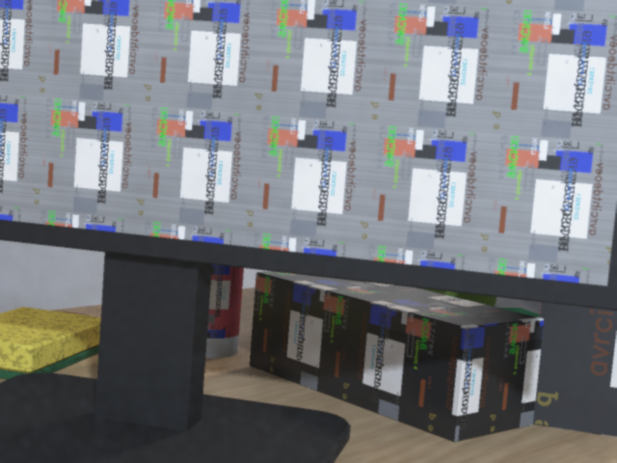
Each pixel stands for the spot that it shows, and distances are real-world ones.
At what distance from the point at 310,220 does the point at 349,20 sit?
0.341ft

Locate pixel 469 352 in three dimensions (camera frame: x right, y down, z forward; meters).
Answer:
(0.097, 0.073, 0.643)

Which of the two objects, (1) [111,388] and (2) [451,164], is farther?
(1) [111,388]

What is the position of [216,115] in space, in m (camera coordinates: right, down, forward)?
(-0.048, -0.061, 0.562)

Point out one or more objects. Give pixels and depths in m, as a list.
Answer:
- box (400, 352): 0.677 m

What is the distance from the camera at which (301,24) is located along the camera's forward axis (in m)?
0.55

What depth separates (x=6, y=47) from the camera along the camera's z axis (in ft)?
1.92

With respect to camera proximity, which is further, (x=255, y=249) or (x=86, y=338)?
(x=86, y=338)

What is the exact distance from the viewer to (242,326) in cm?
93.6

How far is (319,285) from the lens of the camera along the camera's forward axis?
2.458ft

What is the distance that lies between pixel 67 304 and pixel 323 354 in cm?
295.0

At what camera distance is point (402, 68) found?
21.20 inches

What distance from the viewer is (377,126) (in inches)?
21.41

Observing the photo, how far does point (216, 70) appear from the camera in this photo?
0.56 meters

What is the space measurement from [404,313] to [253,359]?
0.16 meters

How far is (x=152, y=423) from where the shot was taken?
1.960ft

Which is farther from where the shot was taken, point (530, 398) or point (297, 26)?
point (530, 398)

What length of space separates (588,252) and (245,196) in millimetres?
177
